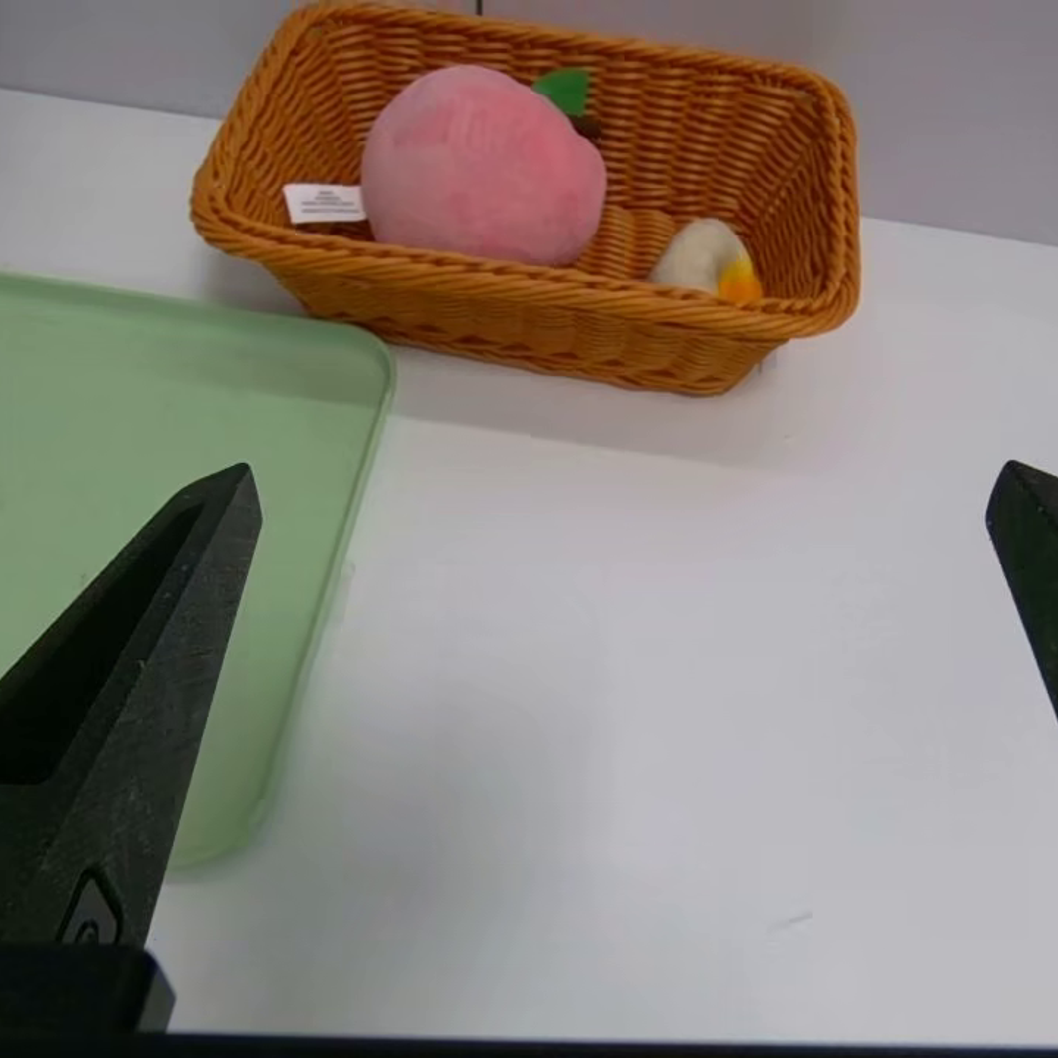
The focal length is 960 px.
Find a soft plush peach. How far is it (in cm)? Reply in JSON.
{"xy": [481, 171], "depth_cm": 43.4}
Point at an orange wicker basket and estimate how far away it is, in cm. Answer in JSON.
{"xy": [729, 137], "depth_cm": 51.8}
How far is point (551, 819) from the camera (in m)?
0.366
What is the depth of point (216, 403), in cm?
46.6
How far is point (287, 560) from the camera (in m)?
0.419
